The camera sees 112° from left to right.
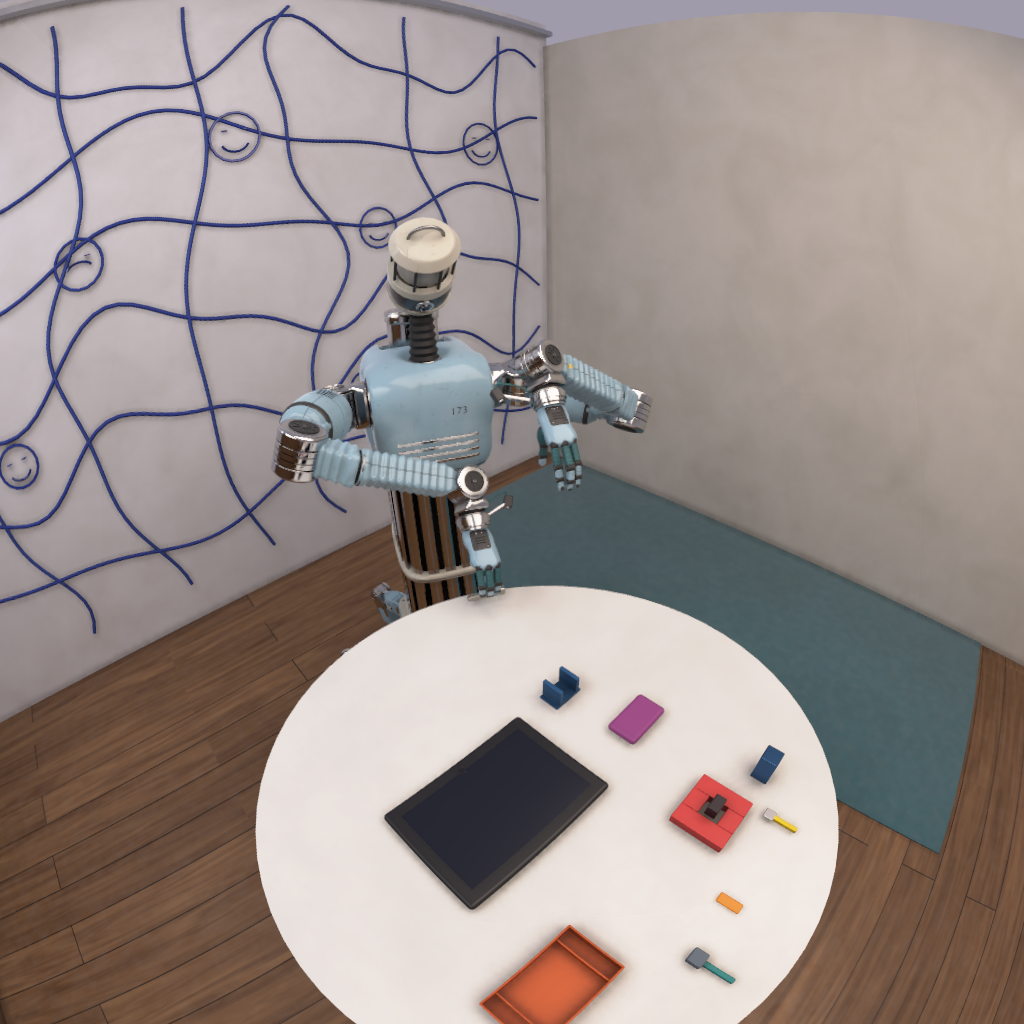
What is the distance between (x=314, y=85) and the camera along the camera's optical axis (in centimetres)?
146.0

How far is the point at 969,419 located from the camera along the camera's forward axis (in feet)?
4.800

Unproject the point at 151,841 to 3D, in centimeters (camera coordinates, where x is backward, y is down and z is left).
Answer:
(-111.9, 102.5, 112.1)

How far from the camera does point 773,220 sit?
175.2cm

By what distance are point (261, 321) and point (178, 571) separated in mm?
1085

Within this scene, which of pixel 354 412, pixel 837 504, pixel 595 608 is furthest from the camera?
pixel 837 504

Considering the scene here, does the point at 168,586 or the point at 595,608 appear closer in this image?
the point at 595,608

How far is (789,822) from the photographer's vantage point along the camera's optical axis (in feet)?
1.934

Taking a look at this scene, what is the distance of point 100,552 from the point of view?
62.73 inches

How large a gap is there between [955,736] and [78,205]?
3596mm

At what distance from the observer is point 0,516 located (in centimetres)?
123.4

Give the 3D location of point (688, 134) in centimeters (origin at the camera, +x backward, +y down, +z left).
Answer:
(-181.4, -168.7, -78.9)

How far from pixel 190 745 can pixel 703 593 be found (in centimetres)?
210.4

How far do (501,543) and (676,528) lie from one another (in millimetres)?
885

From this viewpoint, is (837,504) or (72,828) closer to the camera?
(72,828)

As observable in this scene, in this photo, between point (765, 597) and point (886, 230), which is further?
point (765, 597)

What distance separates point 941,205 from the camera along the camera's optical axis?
1216mm

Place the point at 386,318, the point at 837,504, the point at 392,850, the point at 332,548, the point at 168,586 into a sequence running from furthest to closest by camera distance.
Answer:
the point at 332,548
the point at 837,504
the point at 168,586
the point at 386,318
the point at 392,850

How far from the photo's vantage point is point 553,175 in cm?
241.5

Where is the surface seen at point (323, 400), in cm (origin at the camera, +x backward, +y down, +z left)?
(-96.2, -21.9, 36.9)

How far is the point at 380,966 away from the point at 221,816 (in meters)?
1.152

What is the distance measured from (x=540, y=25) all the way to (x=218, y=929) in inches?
157.91

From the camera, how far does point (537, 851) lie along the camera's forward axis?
0.588 meters
